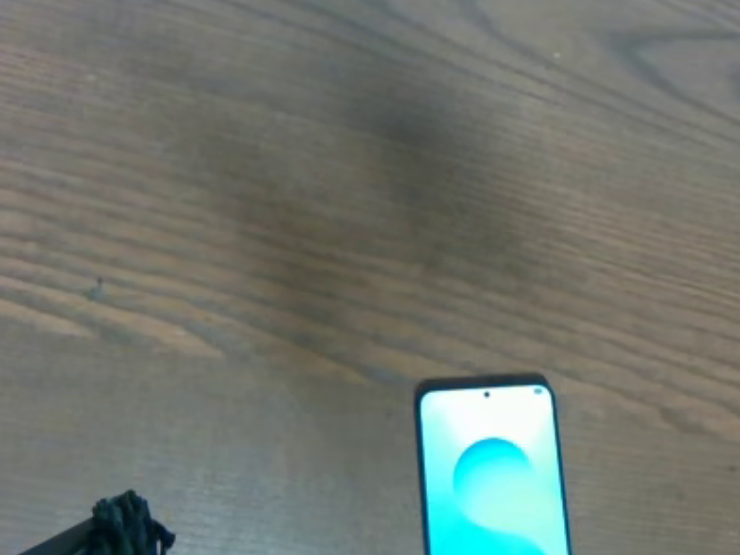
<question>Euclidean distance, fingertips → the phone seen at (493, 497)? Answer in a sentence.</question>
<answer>The phone seen at (493, 497) sits 224 millimeters from the gripper's fingertips.</answer>
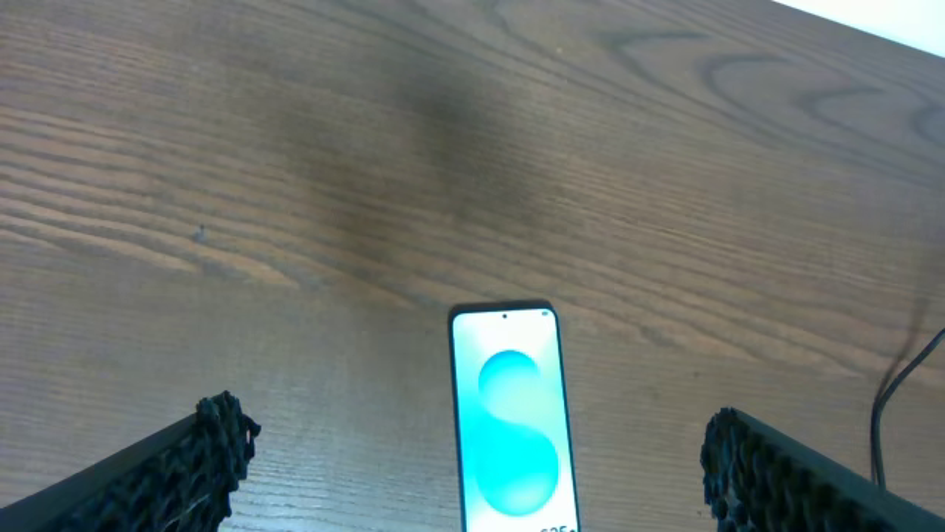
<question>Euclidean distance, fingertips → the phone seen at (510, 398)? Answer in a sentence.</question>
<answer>The phone seen at (510, 398) sits 224 millimeters from the gripper's fingertips.</answer>
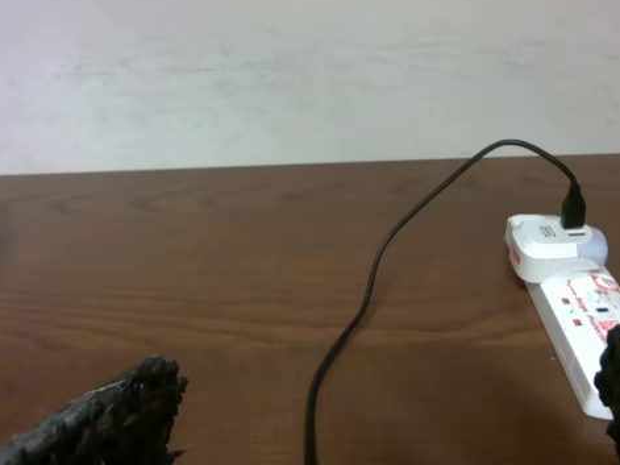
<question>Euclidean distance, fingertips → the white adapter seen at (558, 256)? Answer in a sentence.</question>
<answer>The white adapter seen at (558, 256) sits 269 millimeters from the gripper's fingertips.</answer>
